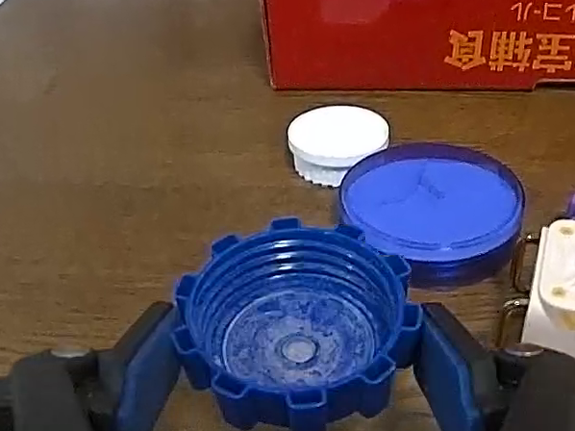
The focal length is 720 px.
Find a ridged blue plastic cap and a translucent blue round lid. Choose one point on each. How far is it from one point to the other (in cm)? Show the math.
Ridged blue plastic cap: pixel (295, 345), depth ~ 14.9 cm
Translucent blue round lid: pixel (432, 206), depth ~ 24.6 cm
Difference in the image plane ~ 5.1 cm
Depth difference = 24.6 - 14.9 = 9.7 cm
Straight-line distance = sqrt(difference in the image plane**2 + depth difference**2) = sqrt(5.1**2 + 9.7**2) = 11.0 cm
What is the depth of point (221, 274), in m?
0.155
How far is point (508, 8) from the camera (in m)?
0.322
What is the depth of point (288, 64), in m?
0.353
